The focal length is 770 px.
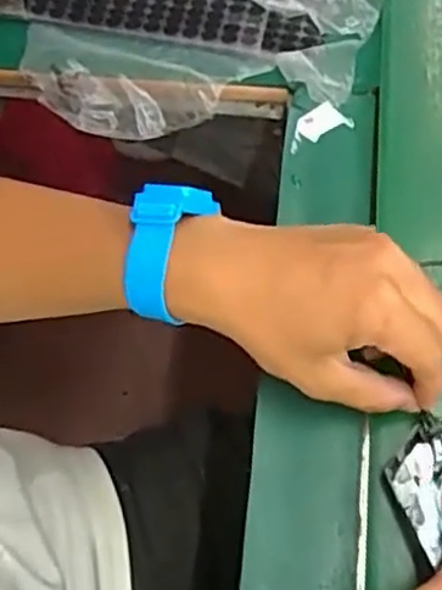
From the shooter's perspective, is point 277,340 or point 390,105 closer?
point 277,340

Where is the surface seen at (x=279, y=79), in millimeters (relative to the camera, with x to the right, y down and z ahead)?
(36, -131, 456)

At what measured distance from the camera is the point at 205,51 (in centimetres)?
46.3

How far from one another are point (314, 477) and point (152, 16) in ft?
0.967

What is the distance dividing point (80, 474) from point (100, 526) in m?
0.041

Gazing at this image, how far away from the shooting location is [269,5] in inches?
18.29

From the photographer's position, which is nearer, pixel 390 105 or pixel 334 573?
pixel 334 573

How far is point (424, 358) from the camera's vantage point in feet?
1.063

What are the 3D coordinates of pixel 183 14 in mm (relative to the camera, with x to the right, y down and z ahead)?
(-23, -176, 472)

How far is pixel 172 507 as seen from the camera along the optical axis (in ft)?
1.788

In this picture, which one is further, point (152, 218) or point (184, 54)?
point (184, 54)

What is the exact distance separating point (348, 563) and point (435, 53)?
0.300 metres

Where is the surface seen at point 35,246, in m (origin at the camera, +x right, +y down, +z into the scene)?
(-0.096, -0.026, 0.410)

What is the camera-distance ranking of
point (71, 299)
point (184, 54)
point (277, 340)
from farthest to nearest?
1. point (184, 54)
2. point (71, 299)
3. point (277, 340)

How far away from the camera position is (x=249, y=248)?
349 millimetres

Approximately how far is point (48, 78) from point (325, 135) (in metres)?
0.173

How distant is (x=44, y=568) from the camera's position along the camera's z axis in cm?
48.5

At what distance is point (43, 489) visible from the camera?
21.15 inches

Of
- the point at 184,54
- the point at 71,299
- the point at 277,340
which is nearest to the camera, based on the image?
the point at 277,340

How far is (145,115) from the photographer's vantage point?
1.524ft

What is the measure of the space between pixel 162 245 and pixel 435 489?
0.173 meters

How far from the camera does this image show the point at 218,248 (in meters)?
0.351

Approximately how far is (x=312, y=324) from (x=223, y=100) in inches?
7.89
